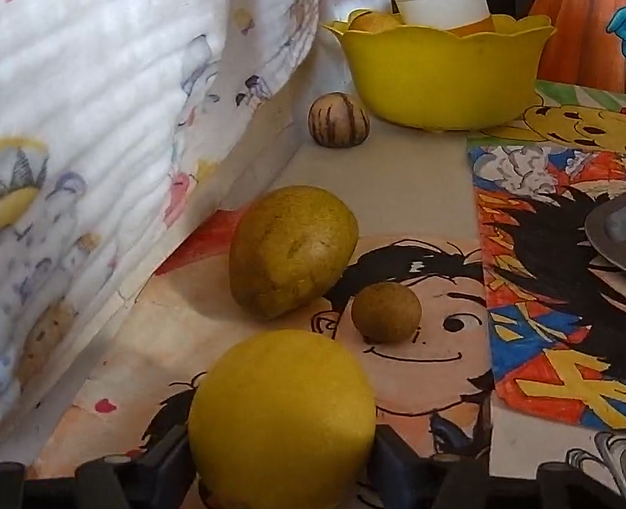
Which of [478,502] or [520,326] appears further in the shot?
[520,326]

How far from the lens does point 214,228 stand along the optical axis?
0.872 ft

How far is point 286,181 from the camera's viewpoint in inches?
14.53

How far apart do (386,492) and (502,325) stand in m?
0.117

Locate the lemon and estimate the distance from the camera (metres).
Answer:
(281, 428), 0.116 metres

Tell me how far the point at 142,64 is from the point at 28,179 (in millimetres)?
56

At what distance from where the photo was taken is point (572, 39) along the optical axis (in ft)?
2.269

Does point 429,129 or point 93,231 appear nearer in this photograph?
point 93,231

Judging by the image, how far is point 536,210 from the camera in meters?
0.303

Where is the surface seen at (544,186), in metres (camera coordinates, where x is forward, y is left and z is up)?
(0.331, -0.164, 0.052)

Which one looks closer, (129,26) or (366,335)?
(129,26)

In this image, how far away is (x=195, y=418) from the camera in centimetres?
12.5

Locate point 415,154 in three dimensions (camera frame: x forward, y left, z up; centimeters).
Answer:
(39.6, -8.2, 8.1)

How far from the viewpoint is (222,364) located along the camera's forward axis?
13.4 centimetres

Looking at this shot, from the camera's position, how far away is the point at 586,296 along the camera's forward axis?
22.3cm

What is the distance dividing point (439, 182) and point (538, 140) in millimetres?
142

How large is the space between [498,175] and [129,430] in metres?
0.297

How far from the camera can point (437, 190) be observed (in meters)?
0.338
